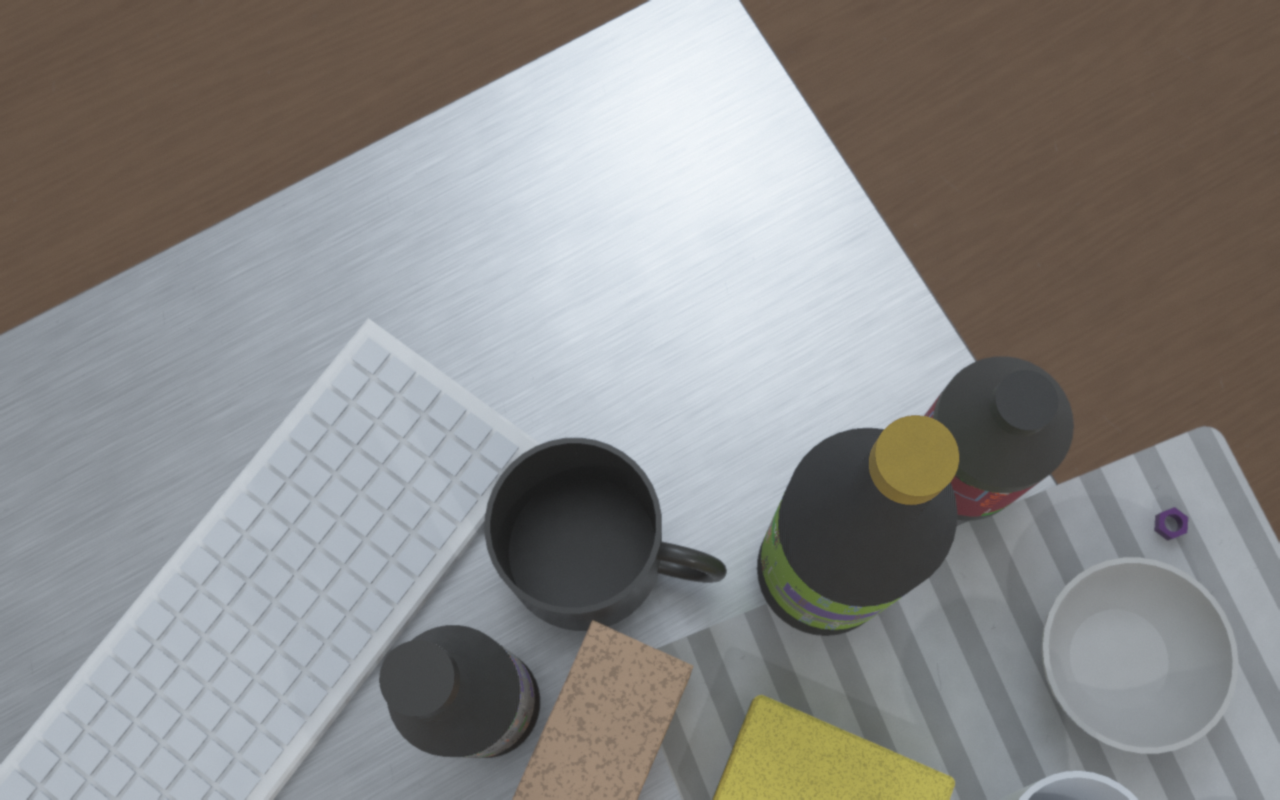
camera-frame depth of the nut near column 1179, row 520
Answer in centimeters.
It's roughly 79.3 centimetres from the lens.
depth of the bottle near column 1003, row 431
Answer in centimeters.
It's roughly 68.5 centimetres from the lens.
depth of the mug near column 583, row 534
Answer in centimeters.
It's roughly 79.7 centimetres from the lens.
